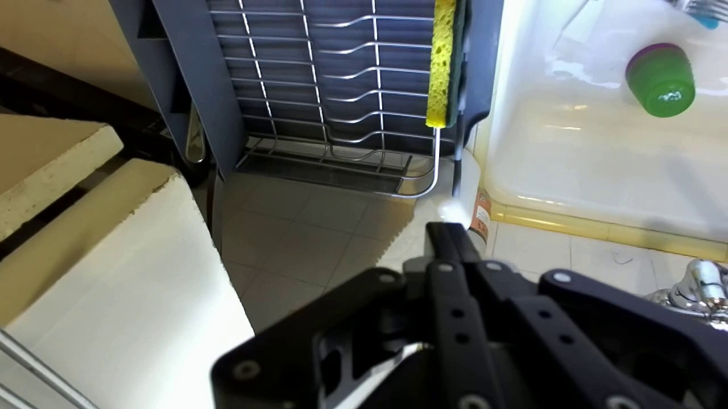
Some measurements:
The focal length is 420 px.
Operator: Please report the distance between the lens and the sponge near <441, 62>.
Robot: 352 mm
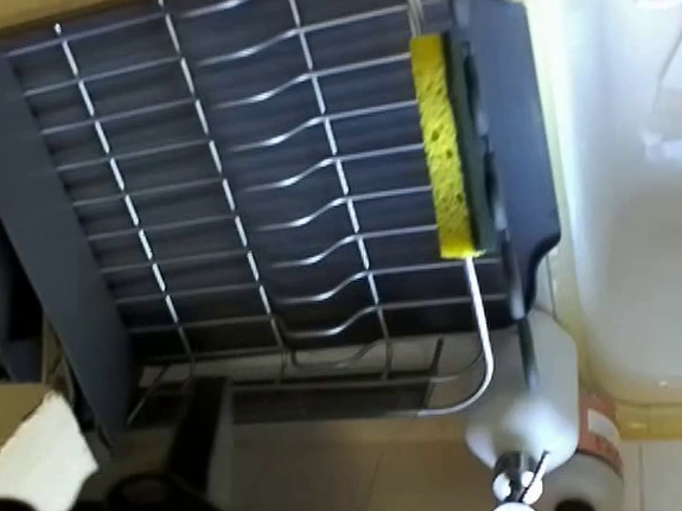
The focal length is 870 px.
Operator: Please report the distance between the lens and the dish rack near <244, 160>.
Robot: 625 mm
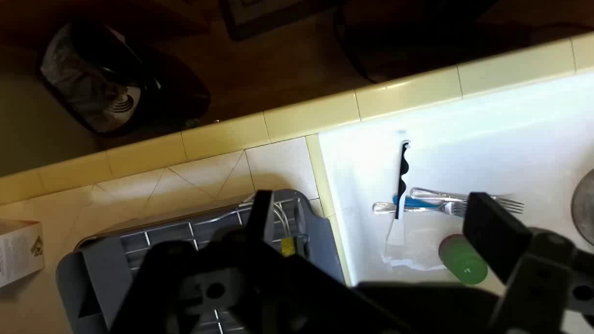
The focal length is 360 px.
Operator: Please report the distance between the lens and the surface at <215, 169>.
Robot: 627 mm
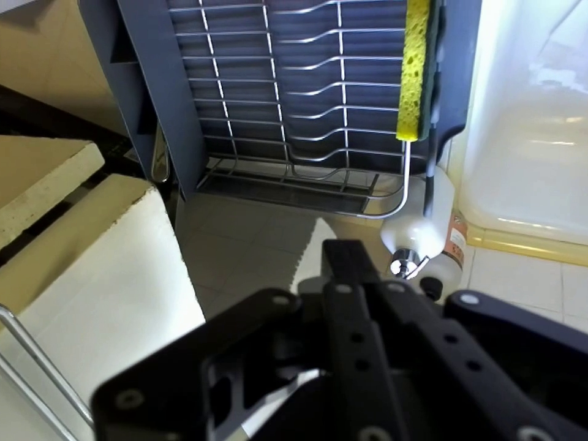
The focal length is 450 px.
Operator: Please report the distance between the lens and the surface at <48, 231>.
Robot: 292 mm
